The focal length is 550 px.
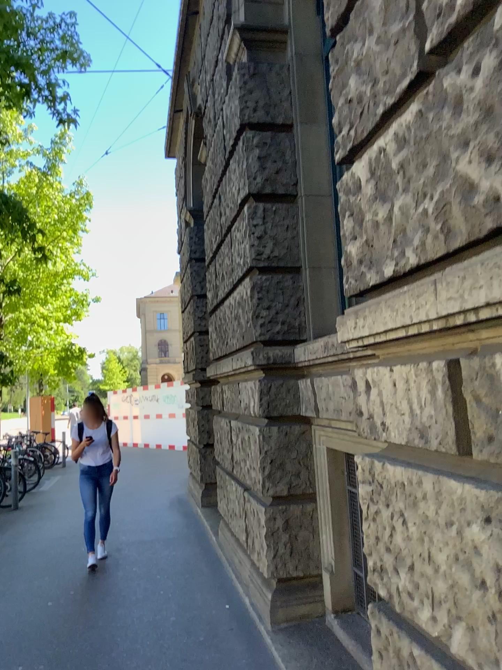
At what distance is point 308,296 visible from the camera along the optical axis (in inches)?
149

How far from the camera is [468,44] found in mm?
1280

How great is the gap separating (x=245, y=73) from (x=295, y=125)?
56 centimetres

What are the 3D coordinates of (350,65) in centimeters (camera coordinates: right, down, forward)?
(35, -95, 196)

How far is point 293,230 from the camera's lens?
12.6ft

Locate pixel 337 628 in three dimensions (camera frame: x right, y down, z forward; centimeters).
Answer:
(49, 170, 318)

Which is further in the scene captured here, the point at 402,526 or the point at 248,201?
the point at 248,201

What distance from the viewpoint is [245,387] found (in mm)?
3949

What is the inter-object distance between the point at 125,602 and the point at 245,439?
1.62m

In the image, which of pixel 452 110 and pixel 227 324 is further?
pixel 227 324

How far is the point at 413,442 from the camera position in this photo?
1.61 m

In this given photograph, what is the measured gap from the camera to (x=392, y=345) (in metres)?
1.79

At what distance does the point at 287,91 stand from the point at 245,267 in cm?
128

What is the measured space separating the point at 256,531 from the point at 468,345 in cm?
274

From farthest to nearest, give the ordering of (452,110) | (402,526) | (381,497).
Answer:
1. (381,497)
2. (402,526)
3. (452,110)

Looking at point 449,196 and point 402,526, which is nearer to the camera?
point 449,196

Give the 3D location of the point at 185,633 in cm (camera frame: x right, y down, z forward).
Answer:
(-43, 195, 360)

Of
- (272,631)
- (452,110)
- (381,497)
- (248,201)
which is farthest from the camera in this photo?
(248,201)

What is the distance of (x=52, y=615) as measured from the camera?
13.3ft

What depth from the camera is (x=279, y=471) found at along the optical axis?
3.67 metres

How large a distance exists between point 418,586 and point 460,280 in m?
0.90

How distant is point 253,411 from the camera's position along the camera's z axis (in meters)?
3.79

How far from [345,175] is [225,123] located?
2.70m
